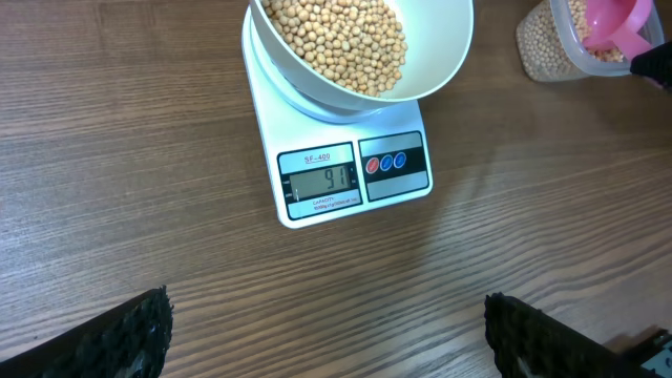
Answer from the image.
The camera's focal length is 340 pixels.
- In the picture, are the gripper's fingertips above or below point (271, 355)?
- Above.
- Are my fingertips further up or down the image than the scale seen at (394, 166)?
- Down.
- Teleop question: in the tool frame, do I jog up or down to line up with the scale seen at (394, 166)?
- Down.
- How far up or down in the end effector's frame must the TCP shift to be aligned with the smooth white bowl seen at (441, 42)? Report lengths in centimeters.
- Up by 6 cm.
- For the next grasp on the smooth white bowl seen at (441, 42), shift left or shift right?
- Right.
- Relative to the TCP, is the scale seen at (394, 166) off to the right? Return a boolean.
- True
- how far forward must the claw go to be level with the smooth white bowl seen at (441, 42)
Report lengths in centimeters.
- 22 cm.
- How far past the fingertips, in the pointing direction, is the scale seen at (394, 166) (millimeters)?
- 218 mm.
